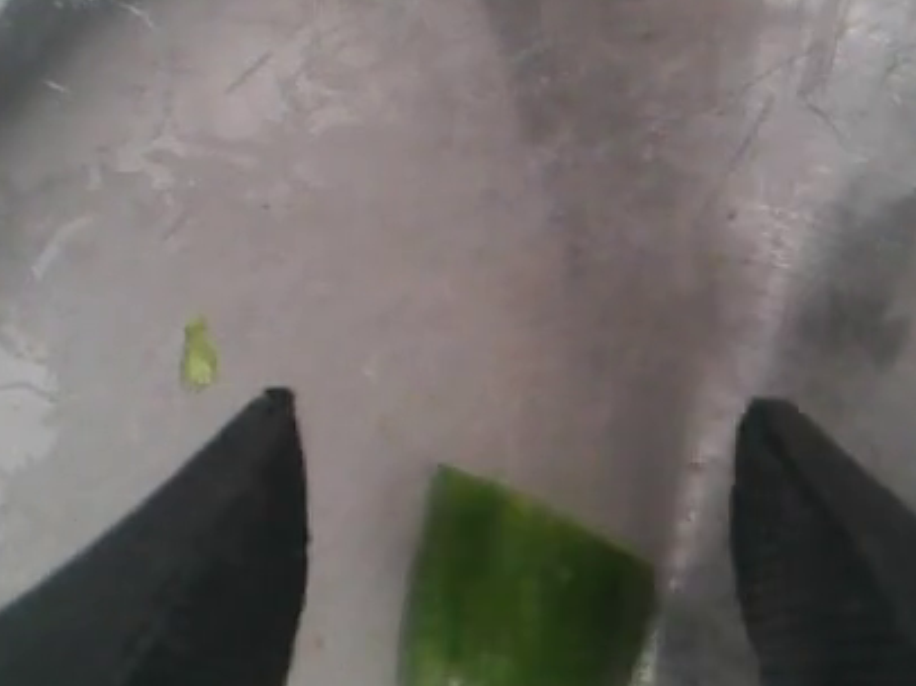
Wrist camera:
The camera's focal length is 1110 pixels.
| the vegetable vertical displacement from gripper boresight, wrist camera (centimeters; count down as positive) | 2.3 |
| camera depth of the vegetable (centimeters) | 13.0 |
